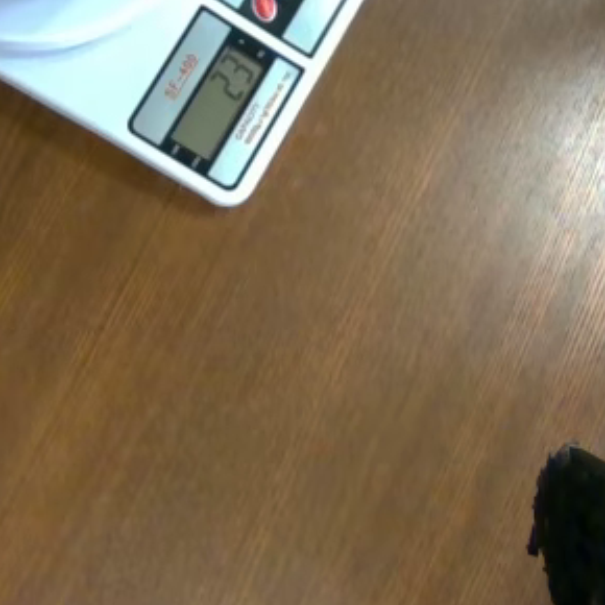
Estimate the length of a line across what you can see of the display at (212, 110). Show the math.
Real size ≈ 4.9 cm
Opposite edges: (190, 148), (245, 57)
Apparent size = √((245 - 190)² + (148 - 57)²) = 106 px
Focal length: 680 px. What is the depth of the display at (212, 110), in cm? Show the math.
Depth = focal length · real size / apparent size = 680 · 4.9 / 106 = 31.4 cm
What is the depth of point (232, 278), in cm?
31.2
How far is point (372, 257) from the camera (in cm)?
31.7
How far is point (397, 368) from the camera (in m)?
0.310
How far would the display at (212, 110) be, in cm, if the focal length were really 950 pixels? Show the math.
Depth = focal length · real size / apparent size = 950 · 4.9 / 106 = 43.9 cm
